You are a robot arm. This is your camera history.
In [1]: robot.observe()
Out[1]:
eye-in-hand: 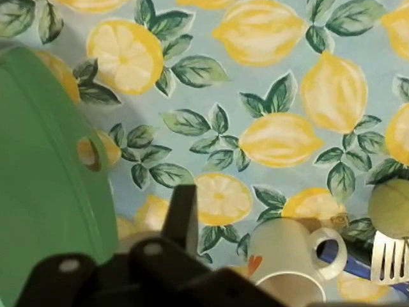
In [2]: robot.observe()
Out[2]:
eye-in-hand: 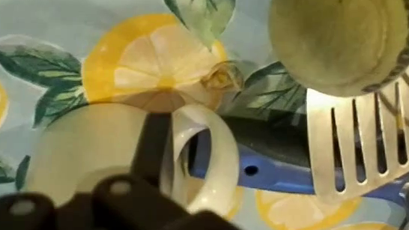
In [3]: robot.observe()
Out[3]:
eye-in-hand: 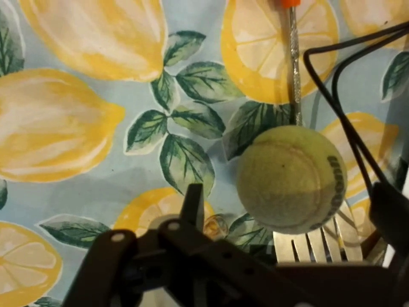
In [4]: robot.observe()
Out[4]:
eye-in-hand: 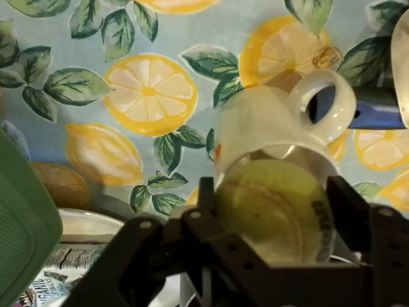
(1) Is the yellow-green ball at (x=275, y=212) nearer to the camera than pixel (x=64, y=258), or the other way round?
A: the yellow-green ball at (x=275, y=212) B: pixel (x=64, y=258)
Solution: A: the yellow-green ball at (x=275, y=212)
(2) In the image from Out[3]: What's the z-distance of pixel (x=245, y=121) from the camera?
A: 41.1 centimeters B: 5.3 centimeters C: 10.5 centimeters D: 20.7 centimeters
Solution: D: 20.7 centimeters
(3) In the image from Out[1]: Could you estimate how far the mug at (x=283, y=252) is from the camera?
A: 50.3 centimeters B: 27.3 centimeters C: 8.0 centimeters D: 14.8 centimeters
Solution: A: 50.3 centimeters
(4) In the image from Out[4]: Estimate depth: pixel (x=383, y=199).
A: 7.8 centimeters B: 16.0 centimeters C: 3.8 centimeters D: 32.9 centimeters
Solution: D: 32.9 centimeters
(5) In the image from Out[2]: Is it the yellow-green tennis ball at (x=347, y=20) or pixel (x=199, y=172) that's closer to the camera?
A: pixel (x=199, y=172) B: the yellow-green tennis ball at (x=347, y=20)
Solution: B: the yellow-green tennis ball at (x=347, y=20)
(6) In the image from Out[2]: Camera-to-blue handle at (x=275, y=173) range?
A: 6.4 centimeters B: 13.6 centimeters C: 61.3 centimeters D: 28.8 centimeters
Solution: D: 28.8 centimeters
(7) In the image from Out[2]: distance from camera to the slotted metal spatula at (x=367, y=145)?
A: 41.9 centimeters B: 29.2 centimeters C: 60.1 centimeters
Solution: B: 29.2 centimeters
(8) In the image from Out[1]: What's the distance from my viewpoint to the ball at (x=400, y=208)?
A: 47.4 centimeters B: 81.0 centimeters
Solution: A: 47.4 centimeters
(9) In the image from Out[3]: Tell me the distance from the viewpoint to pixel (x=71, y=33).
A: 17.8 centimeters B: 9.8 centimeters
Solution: A: 17.8 centimeters
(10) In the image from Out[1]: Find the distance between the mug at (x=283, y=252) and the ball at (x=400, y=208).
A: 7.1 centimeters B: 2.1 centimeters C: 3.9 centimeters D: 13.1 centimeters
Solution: D: 13.1 centimeters
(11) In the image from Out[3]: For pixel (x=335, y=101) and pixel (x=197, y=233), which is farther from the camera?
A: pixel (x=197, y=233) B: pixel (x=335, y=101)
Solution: B: pixel (x=335, y=101)
